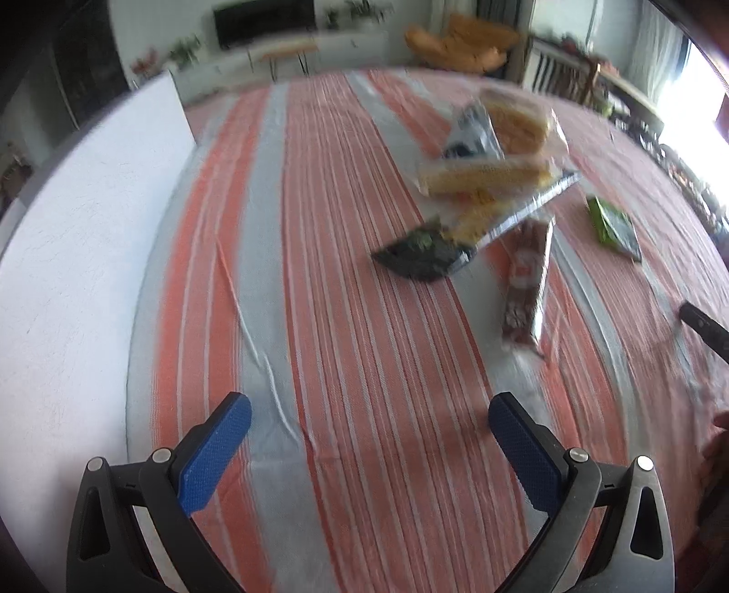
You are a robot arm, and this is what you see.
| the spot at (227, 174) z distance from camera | 18.8 cm |
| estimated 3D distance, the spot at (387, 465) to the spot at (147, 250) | 19.8 cm |
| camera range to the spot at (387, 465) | 10.2 cm |
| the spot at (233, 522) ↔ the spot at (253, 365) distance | 7.6 cm |
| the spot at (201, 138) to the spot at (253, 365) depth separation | 10.8 cm |
